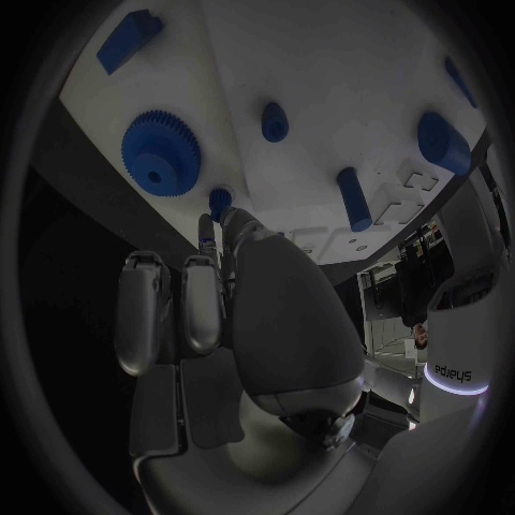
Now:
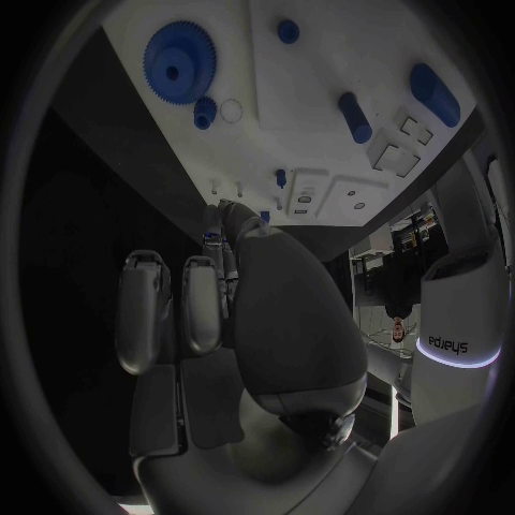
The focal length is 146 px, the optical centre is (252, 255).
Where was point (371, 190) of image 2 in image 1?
[373, 234]
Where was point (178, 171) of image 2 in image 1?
[178, 237]
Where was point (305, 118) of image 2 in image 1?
[300, 196]
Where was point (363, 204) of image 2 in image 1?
[365, 246]
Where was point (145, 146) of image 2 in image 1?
[143, 220]
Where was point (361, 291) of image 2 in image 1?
[371, 305]
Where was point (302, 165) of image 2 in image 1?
[300, 227]
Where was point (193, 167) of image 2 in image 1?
[192, 236]
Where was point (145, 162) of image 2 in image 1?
[145, 231]
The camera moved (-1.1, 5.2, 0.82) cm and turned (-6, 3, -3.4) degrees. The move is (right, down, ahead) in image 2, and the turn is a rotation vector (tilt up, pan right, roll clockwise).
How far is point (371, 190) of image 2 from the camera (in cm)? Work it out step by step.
Match in image 1: (373, 234)
Lens distortion: too large to triangulate
Estimated depth: about 18.6 cm
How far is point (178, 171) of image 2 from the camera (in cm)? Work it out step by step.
Match in image 1: (178, 237)
Lens distortion: too large to triangulate
Estimated depth: about 18.8 cm
